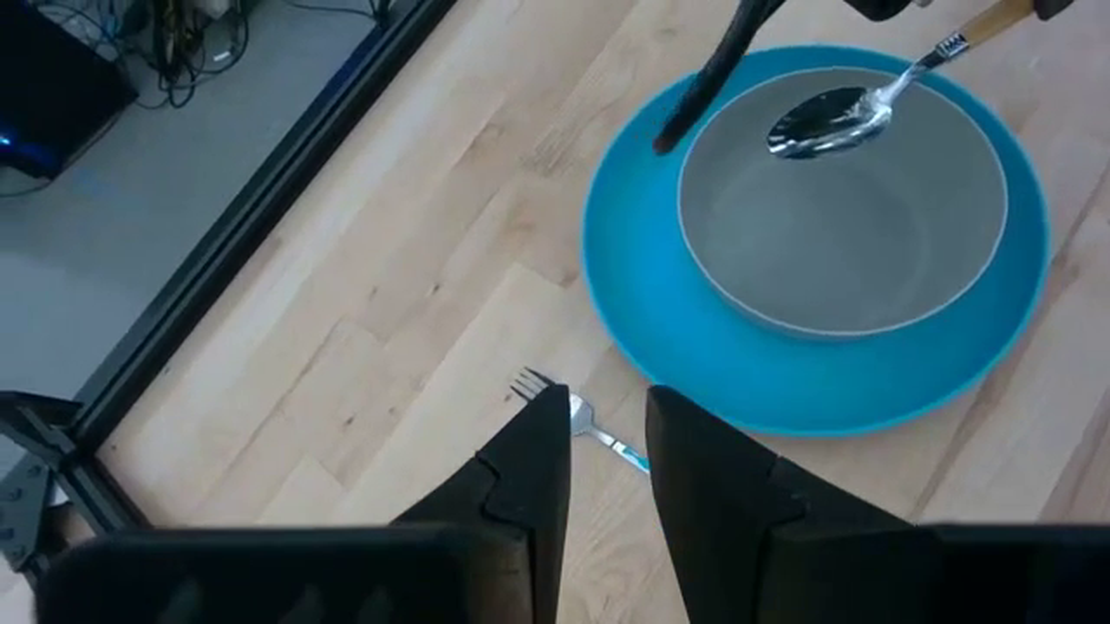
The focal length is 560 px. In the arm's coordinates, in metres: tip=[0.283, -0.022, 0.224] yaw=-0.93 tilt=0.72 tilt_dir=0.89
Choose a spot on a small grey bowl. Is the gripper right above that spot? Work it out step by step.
Small grey bowl: at (840, 212)
Going straight down, the gripper lands at: (664, 483)
Gap right in the image ≈ 0.117 m
Gap up in the image ≈ 0.155 m
Image right, in the arm's axes = (cos(yaw), sin(yaw)) = (cos(-0.93), sin(-0.93)) = (0.598, -0.802)
Image up, in the arm's axes = (-sin(yaw), cos(yaw)) = (0.802, 0.598)
Move = gap right * image right + gap up * image up = 0.117 * (0.598, -0.802) + 0.155 * (0.802, 0.598) = (0.194, -0.001) m
New position = tip + move = (0.283, -0.022) + (0.194, -0.001) = (0.477, -0.023) m
Distance to move = sqrt(0.194^2 + (-0.001)^2) = 0.194 m
Lined up (within 0.02 m)? 0.194 >= 0.02, so no
